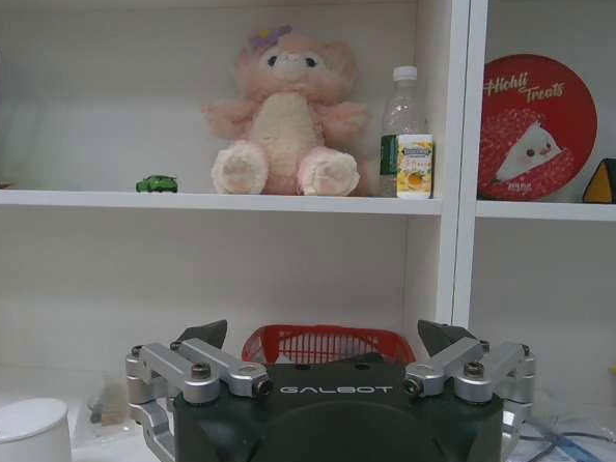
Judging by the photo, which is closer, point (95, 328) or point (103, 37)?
point (103, 37)

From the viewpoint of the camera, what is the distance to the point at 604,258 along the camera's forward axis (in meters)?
0.687

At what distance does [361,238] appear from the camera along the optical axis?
0.716 metres

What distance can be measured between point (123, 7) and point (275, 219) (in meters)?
0.450

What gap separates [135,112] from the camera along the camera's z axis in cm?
72.8

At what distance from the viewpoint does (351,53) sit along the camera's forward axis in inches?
25.95

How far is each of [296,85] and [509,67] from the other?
1.038 feet

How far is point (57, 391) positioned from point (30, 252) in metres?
0.265

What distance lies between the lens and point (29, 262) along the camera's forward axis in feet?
2.520

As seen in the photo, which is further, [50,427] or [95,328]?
[95,328]

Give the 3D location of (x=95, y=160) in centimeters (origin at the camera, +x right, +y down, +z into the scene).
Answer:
(-38.9, -13.0, 74.1)

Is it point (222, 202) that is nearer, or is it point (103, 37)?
point (222, 202)

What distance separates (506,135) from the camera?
0.610m

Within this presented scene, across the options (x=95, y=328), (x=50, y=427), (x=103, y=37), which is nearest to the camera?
(x=50, y=427)

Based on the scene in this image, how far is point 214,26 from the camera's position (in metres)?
0.702

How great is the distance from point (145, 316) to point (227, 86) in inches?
17.59

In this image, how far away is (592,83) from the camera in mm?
665

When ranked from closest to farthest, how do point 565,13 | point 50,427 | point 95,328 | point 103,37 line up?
point 50,427, point 565,13, point 103,37, point 95,328

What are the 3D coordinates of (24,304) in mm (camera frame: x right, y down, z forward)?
(-549, 142, 776)

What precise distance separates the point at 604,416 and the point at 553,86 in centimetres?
53.7

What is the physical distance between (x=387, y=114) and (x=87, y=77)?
1.791 ft

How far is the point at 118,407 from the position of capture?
0.623 meters

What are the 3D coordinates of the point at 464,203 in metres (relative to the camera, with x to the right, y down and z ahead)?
(0.177, -0.031, 0.465)
